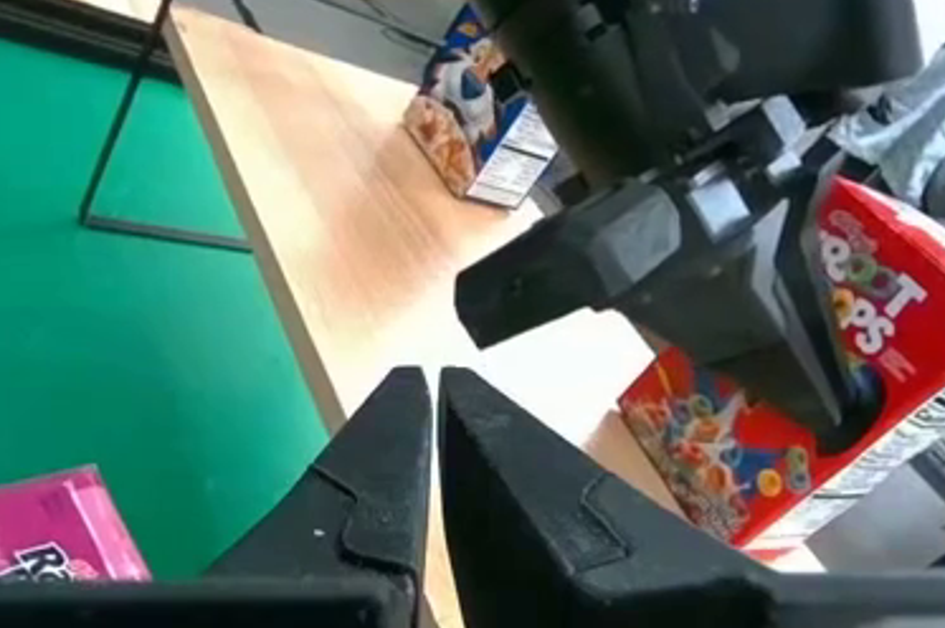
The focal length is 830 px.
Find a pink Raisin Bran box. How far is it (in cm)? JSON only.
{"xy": [29, 530], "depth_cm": 19.6}
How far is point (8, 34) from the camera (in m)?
0.61
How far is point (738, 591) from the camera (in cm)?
3.7
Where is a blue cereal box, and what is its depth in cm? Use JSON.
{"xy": [472, 122], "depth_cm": 40.7}
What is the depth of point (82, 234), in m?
0.49
